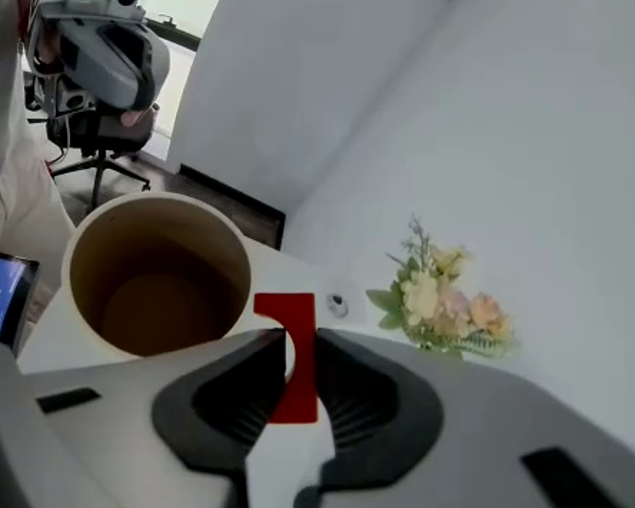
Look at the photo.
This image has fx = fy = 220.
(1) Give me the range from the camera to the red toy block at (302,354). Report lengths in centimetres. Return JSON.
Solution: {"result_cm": 11.3}
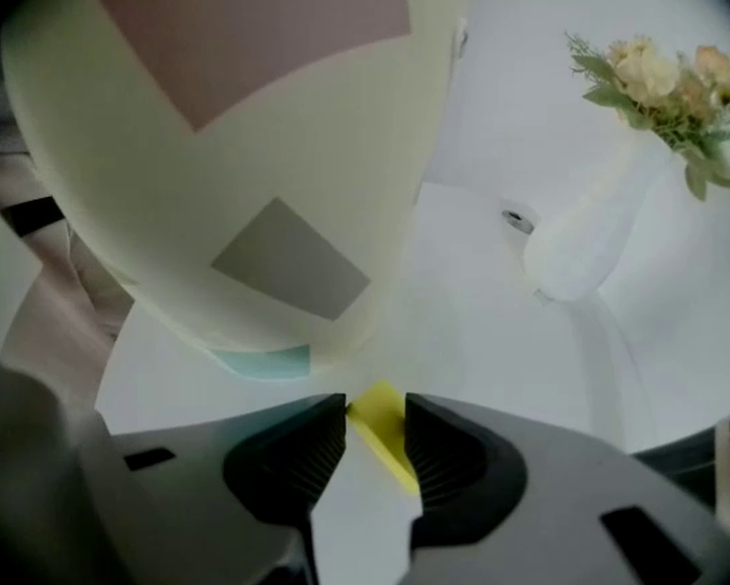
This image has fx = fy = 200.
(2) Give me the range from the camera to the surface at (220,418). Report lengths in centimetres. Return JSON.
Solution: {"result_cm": 10.3}
